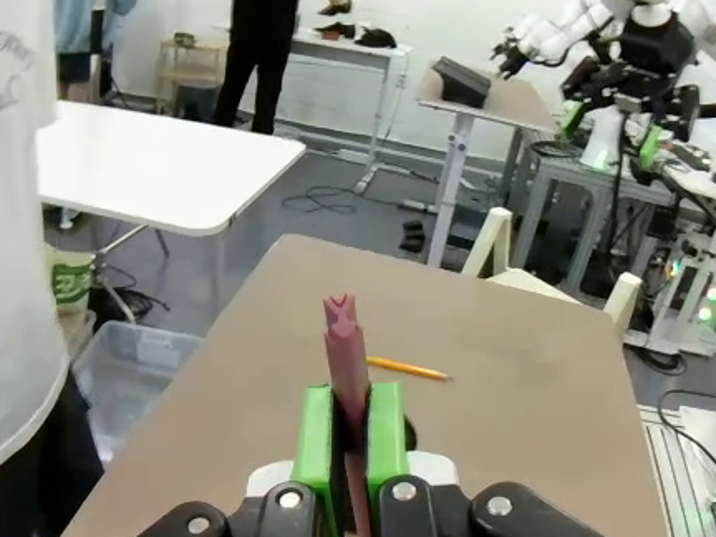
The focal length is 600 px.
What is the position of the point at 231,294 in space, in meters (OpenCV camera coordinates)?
(-0.524, 0.107, 2.449)

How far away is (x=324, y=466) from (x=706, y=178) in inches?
105.96

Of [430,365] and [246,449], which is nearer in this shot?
[246,449]

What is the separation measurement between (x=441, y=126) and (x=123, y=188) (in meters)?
3.237

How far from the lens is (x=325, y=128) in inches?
166.95

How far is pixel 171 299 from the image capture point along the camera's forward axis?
2.320 metres

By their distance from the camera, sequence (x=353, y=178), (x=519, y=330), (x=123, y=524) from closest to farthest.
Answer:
1. (x=123, y=524)
2. (x=519, y=330)
3. (x=353, y=178)

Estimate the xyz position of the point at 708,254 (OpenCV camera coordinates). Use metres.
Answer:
(1.584, -0.062, 2.403)

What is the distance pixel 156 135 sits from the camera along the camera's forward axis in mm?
1428

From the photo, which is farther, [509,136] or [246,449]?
[509,136]

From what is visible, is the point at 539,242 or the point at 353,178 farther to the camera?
the point at 353,178

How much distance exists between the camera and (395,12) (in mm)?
3727

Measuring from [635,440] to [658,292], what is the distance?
218.4cm

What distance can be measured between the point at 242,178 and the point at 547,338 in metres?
0.708

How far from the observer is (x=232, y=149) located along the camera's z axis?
4.562 ft

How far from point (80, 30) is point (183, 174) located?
1612 millimetres

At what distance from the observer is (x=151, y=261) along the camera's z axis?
8.355ft

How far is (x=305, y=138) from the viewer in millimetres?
4228

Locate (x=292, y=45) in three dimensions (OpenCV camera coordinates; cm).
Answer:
(-37.6, -129.0, 330.7)

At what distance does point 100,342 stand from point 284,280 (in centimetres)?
125.0

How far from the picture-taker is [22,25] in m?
0.470

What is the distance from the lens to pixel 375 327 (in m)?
0.849

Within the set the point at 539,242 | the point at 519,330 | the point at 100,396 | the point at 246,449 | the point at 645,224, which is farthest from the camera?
the point at 539,242
